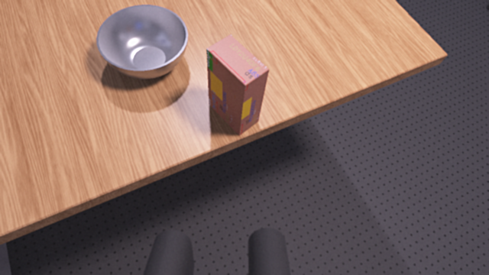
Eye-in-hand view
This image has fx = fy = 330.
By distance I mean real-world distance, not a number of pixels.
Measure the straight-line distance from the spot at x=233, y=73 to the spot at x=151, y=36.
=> ~255 mm
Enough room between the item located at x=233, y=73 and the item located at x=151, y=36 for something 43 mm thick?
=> yep
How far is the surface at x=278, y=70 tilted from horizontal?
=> ~0 degrees
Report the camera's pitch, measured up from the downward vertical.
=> ~28 degrees
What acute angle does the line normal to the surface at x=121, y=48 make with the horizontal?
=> ~46 degrees
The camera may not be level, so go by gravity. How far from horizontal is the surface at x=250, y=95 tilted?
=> ~90 degrees
